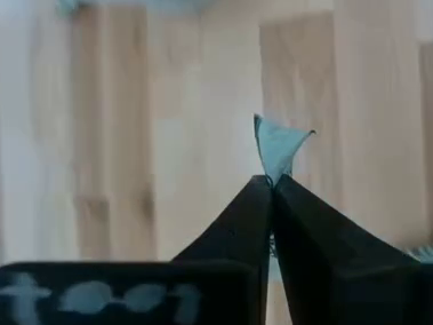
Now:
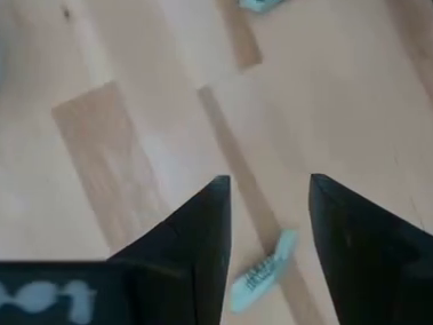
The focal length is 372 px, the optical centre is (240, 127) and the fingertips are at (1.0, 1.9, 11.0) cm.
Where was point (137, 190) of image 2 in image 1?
[315, 126]
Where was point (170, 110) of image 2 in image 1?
[381, 56]
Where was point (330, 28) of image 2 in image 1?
out of view
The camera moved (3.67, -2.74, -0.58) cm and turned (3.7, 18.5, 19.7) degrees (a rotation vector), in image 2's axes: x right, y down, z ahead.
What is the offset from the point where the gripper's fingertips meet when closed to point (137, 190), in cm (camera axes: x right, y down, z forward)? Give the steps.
Same point in image 1: (315, 126)
Lens distortion: small
Corrected for the turn = (315, 126) rotated by (-3.7, -18.5, -19.7) degrees = (195, 145)
Disparity in x = 195 - 137 = 58 px
Pixels from centre = 195 - 240 = -45 px
Depth = (focal length * move right - pixels from centre * move ahead) / disparity = (372 * 3.67 - (-45) * (-0.58)) / 58 = (1365.24 - 26.1) / 58 = 1339.14 / 58 = 23.1 cm
Right of the camera = (x - centre x) * depth / focal length = (137 - 240) * 23.1 / 372 = -6.4 cm
Down from the camera = (y - centre y) * depth / focal length = (190 - 127) * 23.1 / 372 = 3.9 cm
From the fingertips = (right, down, depth) - fingertips = (-6.4, 3.9, 23.1) - (1.0, 1.9, 11.0) = (-7.4, 2.0, 12.1) cm
Would the fingertips close on that exact spot? no
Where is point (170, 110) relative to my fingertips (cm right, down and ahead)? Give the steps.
Same point in image 1: (381, 56)
Lens distortion: small
Corrected for the turn = (381, 56) rotated by (-3.7, -18.5, -19.7) degrees = (230, 63)
Disparity in x = 230 - 170 = 60 px
Pixels from centre = 230 - 240 = -10 px
Depth = (focal length * move right - pixels from centre * move ahead) / disparity = (372 * 3.67 - (-10) * (-0.58)) / 60 = (1365.24 - 5.8) / 60 = 1359.44 / 60 = 22.7 cm
Right of the camera = (x - centre x) * depth / focal length = (170 - 240) * 22.7 / 372 = -4.3 cm
Down from the camera = (y - centre y) * depth / focal length = (110 - 127) * 22.7 / 372 = -1.0 cm
From the fingertips = (right, down, depth) - fingertips = (-4.3, -1.0, 22.7) - (1.0, 1.9, 11.0) = (-5.3, -2.9, 11.7) cm
Would the fingertips close on that exact spot? no
